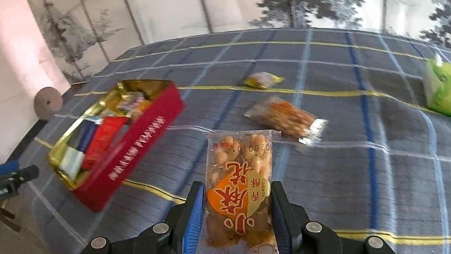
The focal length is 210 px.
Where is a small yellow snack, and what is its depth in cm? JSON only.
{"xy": [263, 80], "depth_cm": 33.4}
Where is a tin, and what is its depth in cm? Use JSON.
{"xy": [134, 147], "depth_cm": 27.2}
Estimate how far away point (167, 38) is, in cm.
122.8
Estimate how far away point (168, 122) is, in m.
0.330
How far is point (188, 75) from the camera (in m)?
0.452
